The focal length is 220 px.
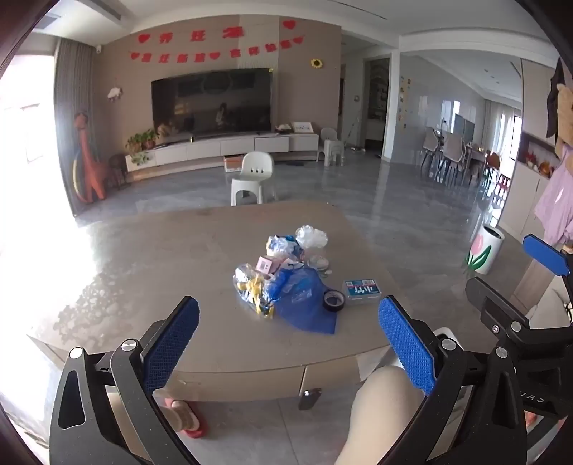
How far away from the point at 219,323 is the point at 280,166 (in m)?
2.728

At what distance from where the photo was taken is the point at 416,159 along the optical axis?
3580mm

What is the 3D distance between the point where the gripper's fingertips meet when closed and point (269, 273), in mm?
284

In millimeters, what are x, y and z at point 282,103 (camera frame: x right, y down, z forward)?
(-71, -1868, 2601)

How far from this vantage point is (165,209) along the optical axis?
1810mm

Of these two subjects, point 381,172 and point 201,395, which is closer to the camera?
point 201,395

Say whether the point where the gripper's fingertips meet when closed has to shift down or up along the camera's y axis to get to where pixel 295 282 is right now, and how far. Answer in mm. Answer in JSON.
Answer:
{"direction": "down", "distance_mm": 50}

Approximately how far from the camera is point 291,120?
275.7 cm

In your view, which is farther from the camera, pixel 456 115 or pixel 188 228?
pixel 456 115

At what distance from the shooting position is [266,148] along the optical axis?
8.814 feet

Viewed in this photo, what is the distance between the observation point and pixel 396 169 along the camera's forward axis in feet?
10.641

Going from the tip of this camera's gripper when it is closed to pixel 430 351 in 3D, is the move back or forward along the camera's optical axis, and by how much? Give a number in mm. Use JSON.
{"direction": "back", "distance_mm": 64}

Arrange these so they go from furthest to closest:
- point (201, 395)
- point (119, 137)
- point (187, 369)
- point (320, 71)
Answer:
1. point (320, 71)
2. point (119, 137)
3. point (201, 395)
4. point (187, 369)

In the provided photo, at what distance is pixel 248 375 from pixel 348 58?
17.809ft

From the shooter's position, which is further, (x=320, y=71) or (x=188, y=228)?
(x=320, y=71)

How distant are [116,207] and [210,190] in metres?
1.136

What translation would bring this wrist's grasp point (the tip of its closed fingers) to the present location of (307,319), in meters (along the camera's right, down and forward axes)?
(0.041, 0.126, 0.295)

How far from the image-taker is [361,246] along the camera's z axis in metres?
0.650

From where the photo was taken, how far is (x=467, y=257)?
1177mm

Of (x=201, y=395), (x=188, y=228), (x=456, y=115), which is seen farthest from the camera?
(x=456, y=115)

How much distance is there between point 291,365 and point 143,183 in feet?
9.878

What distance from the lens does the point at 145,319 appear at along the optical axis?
1.268 feet

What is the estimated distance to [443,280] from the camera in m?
1.068

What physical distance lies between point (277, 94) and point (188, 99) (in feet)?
3.876

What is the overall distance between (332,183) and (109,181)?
3.029 m

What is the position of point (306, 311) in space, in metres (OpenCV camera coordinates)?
(0.038, 0.147, 0.442)

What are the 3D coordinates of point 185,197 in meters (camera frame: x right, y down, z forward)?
(-1.022, -0.431, 2.020)
